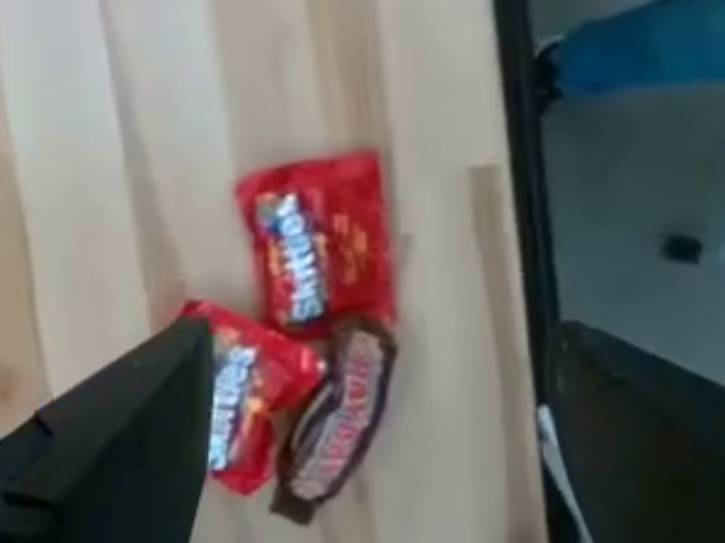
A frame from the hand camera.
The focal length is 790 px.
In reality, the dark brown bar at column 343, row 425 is 3cm wide.
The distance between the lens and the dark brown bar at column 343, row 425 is 34cm.
